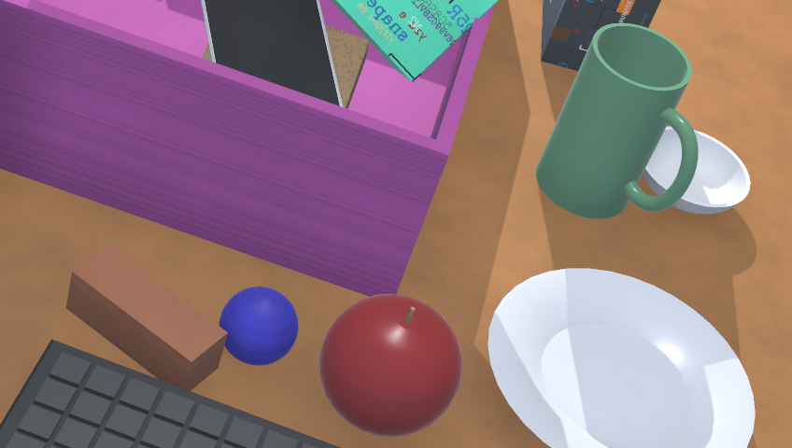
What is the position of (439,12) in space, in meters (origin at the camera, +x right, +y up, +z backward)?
(0.026, 0.126, -0.912)

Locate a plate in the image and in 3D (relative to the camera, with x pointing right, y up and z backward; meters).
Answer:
(616, 365), at (0.130, -0.084, -0.904)

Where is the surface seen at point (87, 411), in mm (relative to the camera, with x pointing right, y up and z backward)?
(-154, -94, -766)

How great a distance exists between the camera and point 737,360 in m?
0.918

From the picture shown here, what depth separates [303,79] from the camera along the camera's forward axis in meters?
0.922

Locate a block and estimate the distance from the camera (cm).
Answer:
[146,319], 80.2 cm

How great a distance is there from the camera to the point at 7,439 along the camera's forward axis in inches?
29.35

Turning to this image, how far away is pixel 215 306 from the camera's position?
2.824ft

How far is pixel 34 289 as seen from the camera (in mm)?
835

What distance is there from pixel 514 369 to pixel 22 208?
11.62 inches

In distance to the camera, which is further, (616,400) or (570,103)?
(570,103)

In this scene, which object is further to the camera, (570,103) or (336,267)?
(570,103)

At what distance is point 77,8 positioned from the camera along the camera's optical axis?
39.85 inches

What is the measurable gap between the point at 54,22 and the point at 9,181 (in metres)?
0.118

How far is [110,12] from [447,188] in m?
0.255

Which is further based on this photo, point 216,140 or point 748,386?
point 748,386

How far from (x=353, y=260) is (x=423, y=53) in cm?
13.4

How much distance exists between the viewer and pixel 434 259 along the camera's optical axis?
934 millimetres

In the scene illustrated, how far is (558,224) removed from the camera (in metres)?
0.988
